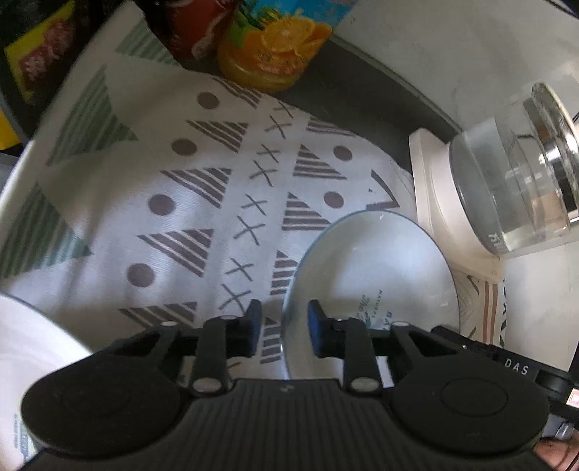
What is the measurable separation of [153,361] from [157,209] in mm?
110

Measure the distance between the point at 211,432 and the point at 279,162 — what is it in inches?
7.18

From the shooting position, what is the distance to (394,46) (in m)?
0.21

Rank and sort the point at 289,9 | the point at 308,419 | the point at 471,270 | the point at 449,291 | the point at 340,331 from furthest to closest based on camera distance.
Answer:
the point at 471,270 → the point at 449,291 → the point at 289,9 → the point at 340,331 → the point at 308,419

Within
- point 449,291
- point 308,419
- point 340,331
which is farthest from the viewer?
point 449,291

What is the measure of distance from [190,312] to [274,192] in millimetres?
98

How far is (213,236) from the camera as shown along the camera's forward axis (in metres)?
0.16

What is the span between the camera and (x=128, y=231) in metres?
0.14

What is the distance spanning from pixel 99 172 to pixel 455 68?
1.138 ft

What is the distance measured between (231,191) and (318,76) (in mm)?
157

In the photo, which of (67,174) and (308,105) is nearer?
(67,174)

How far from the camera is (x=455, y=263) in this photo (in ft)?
0.80

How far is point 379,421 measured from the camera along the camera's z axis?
4.6 cm

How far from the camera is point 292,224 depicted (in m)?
0.19

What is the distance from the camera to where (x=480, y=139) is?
0.633 ft

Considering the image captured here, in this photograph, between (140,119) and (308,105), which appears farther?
(308,105)

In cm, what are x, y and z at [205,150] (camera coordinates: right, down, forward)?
(-5.5, -6.3, 17.3)

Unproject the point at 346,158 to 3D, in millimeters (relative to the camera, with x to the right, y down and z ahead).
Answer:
(53, -71, 221)

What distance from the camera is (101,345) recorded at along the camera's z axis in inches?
4.66

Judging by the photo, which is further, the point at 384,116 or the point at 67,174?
the point at 384,116

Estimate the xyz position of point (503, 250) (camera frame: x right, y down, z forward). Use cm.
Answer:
(22.2, 0.9, 20.9)

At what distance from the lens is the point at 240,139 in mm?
187

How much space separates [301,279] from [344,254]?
0.04m
